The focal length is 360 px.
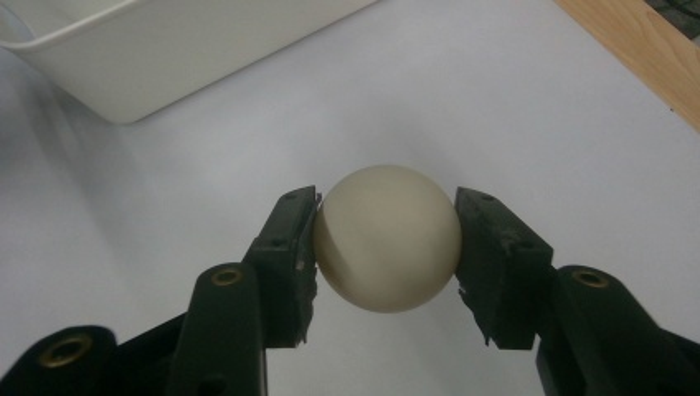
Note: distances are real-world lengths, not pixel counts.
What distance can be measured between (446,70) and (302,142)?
132 mm

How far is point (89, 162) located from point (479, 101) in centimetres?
29.8

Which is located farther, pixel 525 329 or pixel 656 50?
pixel 656 50

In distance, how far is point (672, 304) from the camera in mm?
239

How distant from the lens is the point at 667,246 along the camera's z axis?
0.251 metres

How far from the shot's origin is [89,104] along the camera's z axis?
0.764 ft

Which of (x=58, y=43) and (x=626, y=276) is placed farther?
(x=626, y=276)

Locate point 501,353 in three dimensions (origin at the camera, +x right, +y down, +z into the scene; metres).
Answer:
(0.096, 0.100, 0.227)

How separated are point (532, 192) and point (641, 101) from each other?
0.421ft

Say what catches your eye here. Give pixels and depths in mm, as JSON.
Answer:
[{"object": "small cream ball", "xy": [385, 240], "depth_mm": 73}]

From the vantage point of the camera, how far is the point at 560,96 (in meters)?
0.287

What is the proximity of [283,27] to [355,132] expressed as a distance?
0.095 m

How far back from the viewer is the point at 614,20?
1.099ft

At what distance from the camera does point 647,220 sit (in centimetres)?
25.6

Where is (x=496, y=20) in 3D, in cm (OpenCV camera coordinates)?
(12.7, -15.3, 30.9)

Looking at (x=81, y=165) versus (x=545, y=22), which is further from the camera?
(x=545, y=22)

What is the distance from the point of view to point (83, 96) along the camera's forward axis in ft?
0.729

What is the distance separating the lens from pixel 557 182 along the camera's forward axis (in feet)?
0.867
